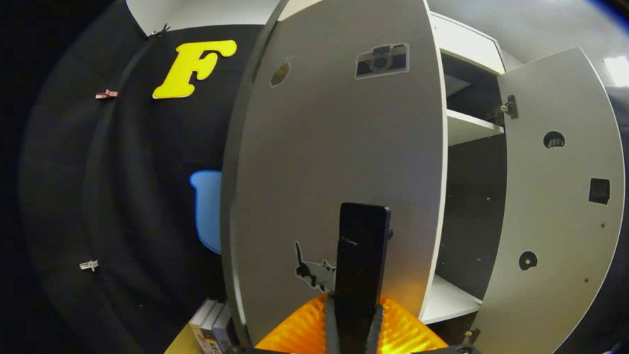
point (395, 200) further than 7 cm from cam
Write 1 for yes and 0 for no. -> 1
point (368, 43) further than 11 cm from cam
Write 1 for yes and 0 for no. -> 1
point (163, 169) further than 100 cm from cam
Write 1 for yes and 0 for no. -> 0
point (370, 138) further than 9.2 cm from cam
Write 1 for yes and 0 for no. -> 1
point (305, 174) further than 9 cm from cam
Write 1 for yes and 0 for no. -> 1
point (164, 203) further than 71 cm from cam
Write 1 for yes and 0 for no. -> 0
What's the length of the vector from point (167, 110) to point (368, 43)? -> 54.4 cm
